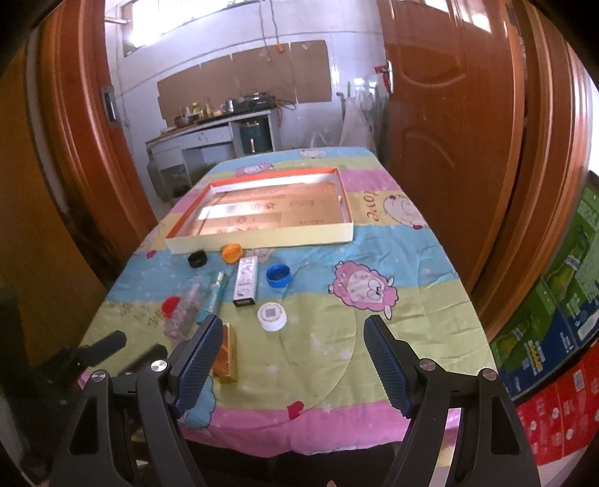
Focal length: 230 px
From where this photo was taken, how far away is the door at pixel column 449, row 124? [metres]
approx. 0.502m
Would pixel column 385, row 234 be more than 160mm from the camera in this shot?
yes
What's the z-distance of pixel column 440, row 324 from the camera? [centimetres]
approx. 20.6cm
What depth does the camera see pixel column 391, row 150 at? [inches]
approx. 41.6in
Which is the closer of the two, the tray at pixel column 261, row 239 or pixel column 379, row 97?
the tray at pixel column 261, row 239
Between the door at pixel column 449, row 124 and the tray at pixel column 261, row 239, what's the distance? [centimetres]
approx. 66.3cm
